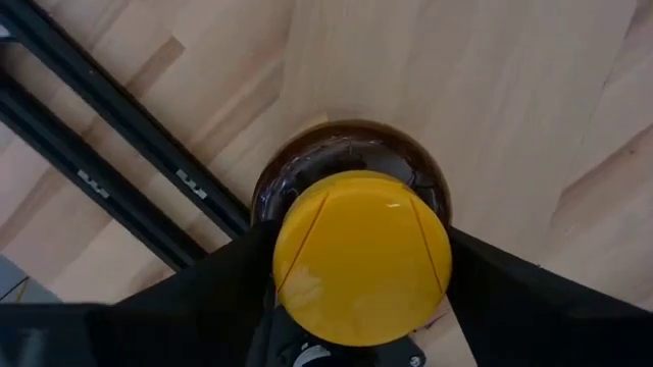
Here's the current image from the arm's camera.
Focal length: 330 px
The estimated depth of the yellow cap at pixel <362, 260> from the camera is eighty-four millimetres.
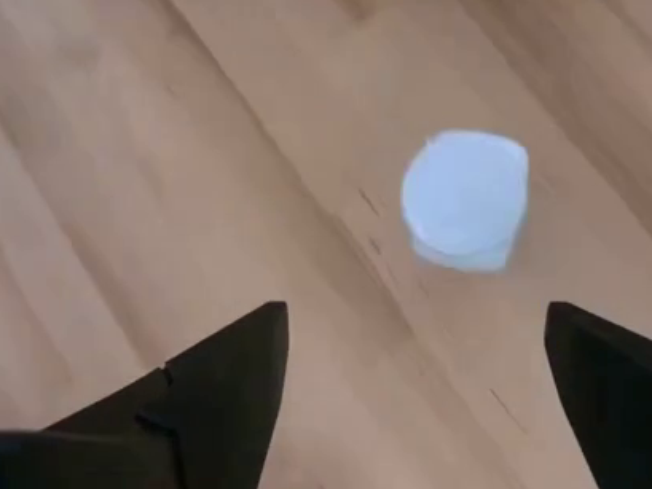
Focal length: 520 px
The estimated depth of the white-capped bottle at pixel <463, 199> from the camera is one hundred fifty-nine millimetres.
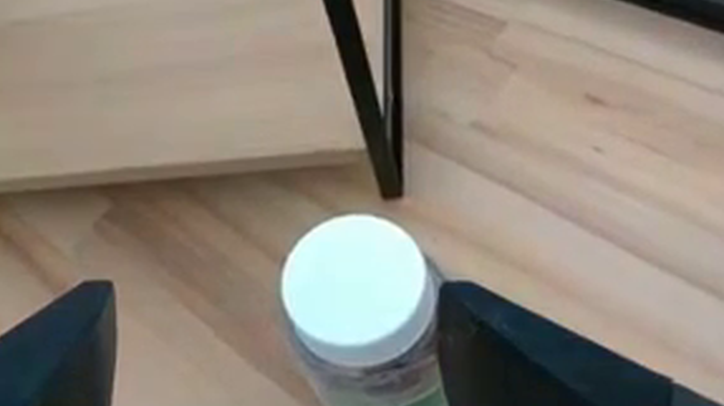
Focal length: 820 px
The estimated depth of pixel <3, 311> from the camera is four hundred thirty-nine millimetres.
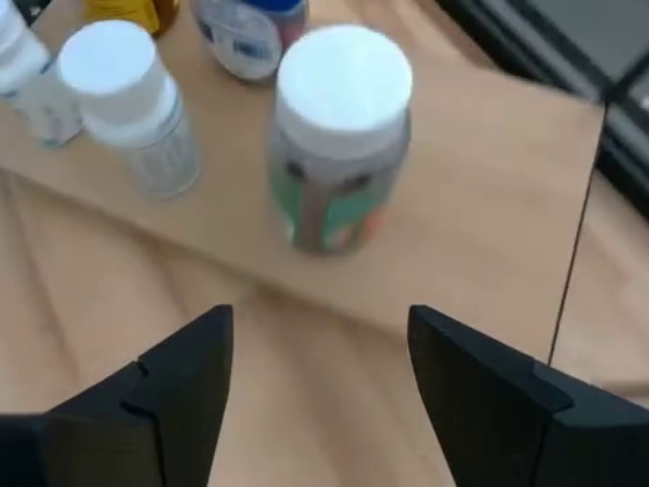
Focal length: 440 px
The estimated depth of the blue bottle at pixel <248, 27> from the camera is two hundred forty-seven millimetres.
